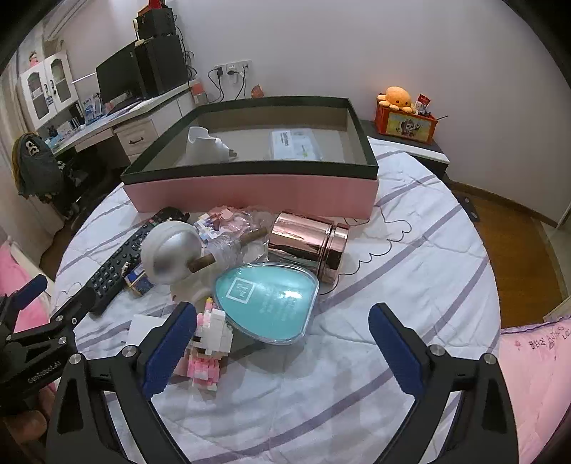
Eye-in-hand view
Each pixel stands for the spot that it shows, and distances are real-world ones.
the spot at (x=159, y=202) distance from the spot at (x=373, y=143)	12.4 in
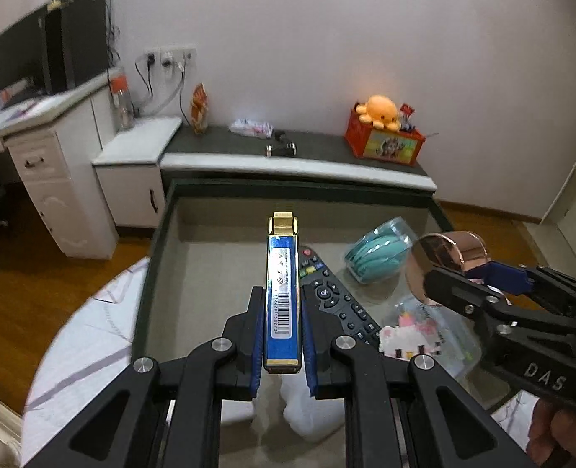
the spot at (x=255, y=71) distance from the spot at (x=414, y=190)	34.2 in
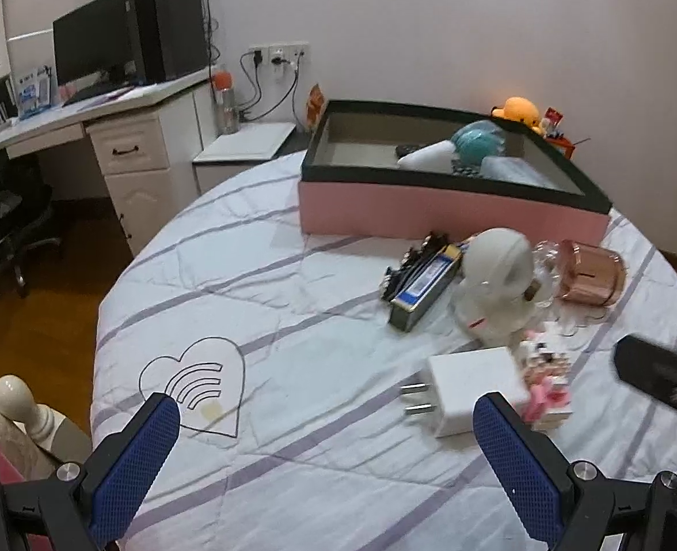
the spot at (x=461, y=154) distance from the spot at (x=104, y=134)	43.2 in
